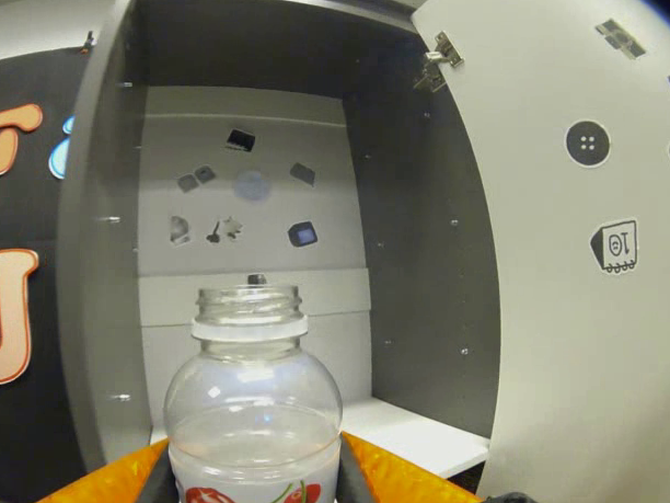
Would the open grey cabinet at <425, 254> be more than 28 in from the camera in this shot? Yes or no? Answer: No
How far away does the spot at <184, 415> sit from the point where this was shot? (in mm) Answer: 91
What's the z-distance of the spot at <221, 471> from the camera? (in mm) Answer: 81
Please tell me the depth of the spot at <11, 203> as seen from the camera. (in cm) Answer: 48.4
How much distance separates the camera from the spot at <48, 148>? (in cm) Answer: 54.9
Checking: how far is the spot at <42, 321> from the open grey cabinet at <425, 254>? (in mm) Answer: 652
